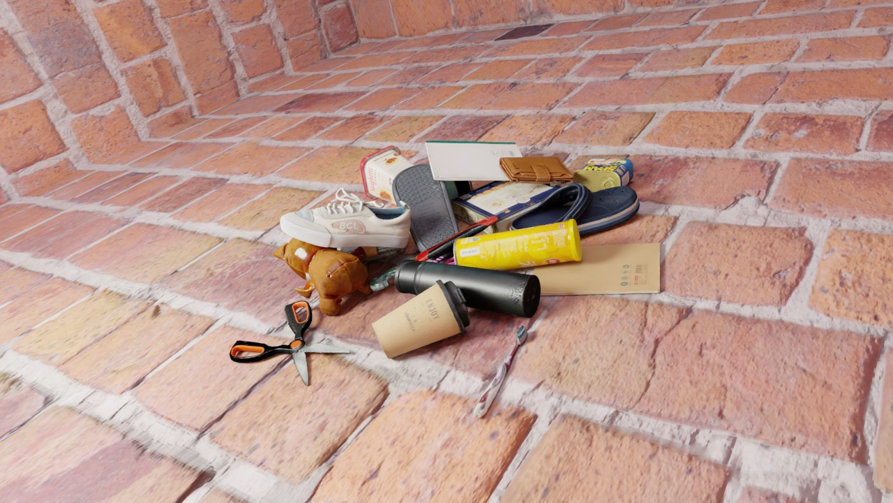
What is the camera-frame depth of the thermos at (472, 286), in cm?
105.6
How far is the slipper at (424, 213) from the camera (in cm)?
130.7
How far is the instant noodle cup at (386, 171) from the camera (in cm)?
152.0
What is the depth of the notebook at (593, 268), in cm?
107.1
